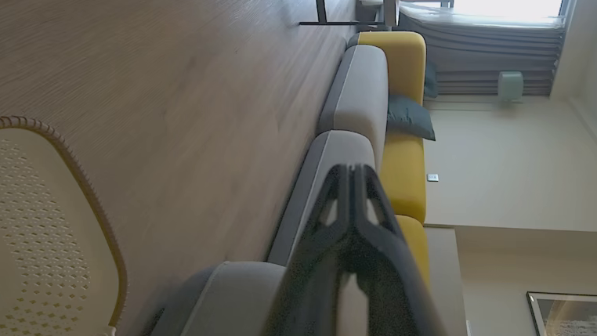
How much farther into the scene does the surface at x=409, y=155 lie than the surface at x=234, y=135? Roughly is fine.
Approx. 4 ft
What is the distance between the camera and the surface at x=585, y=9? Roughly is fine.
Approx. 9 ft
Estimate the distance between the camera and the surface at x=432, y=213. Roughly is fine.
Approx. 8 ft
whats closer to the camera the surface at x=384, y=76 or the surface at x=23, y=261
The surface at x=23, y=261
